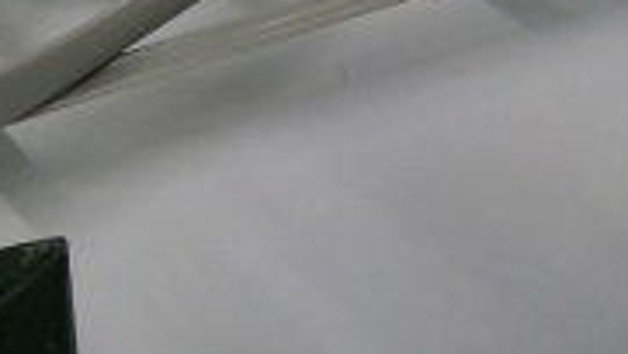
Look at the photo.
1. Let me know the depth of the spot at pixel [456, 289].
From the viewpoint of this photo, the spot at pixel [456, 289] is 161 mm away.
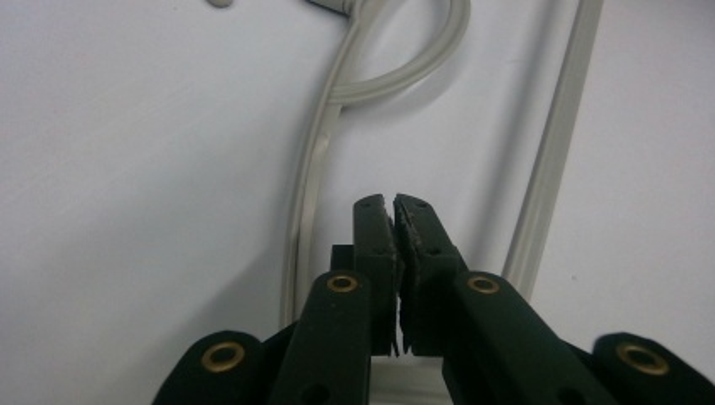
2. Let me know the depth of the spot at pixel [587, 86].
From the viewpoint of this photo, the spot at pixel [587, 86] is 192 mm away.
